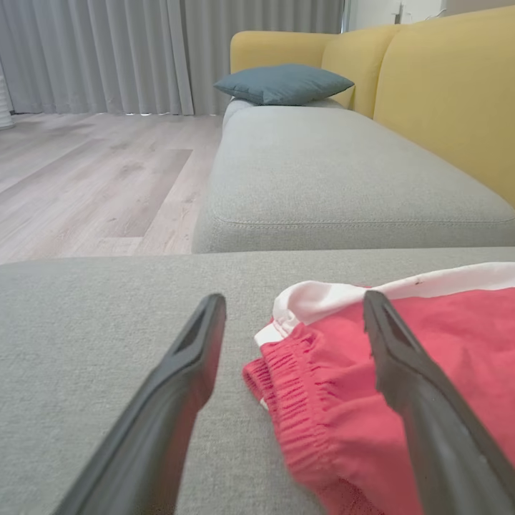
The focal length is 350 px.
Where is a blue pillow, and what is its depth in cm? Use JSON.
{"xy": [287, 84], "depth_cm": 146.5}
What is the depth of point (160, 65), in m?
3.124
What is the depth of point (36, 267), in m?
0.343
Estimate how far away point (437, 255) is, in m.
0.367
